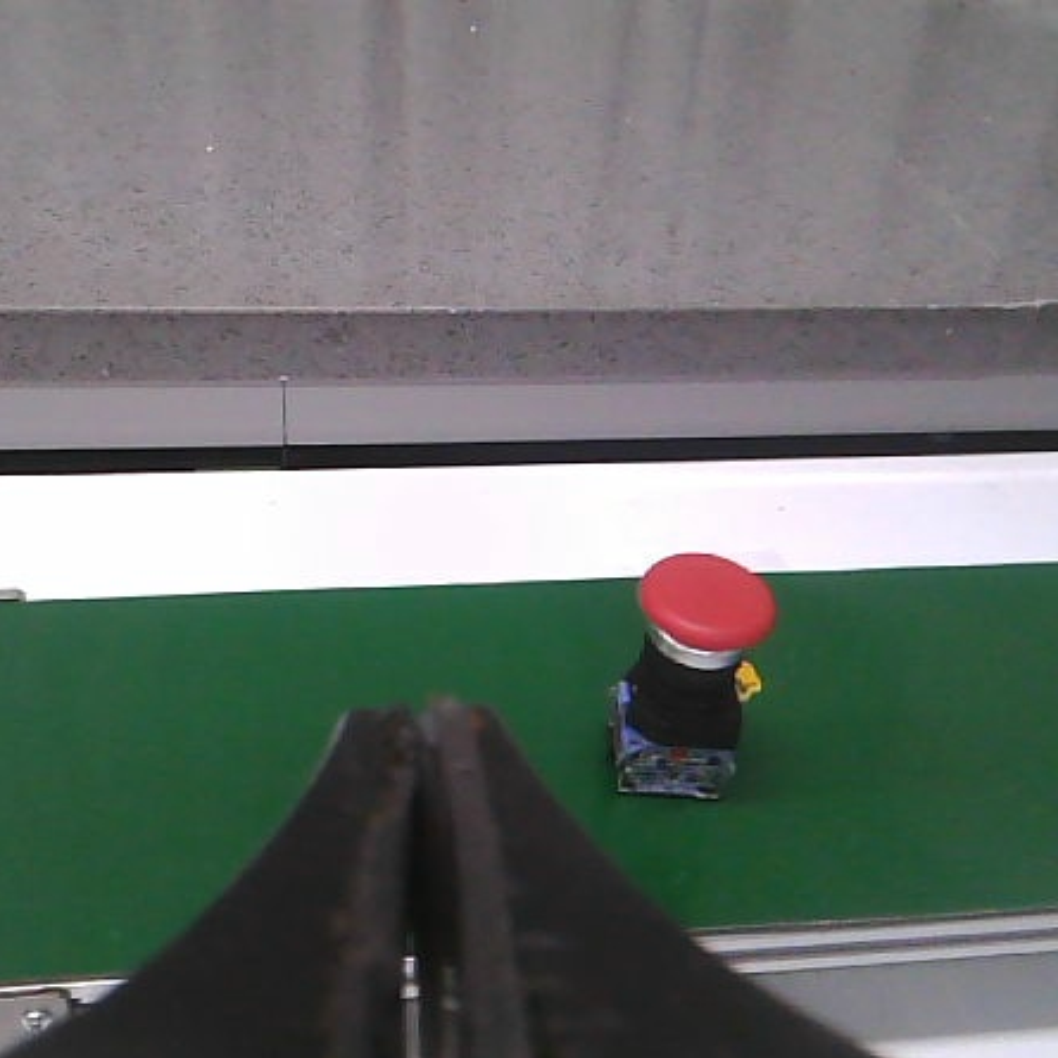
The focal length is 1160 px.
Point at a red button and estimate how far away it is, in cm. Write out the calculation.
Pixel: (702, 600)
Endpoints: (640, 602), (773, 602)
Size in pixels = 773 − 640 = 133 px
Physical size ≈ 3.8 cm
Distance = focal length × physical size / size in pixels = 1160 × 3.8 / 133 = 33.1 cm
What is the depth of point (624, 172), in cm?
67.7
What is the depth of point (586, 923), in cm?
7.6
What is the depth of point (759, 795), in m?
0.368
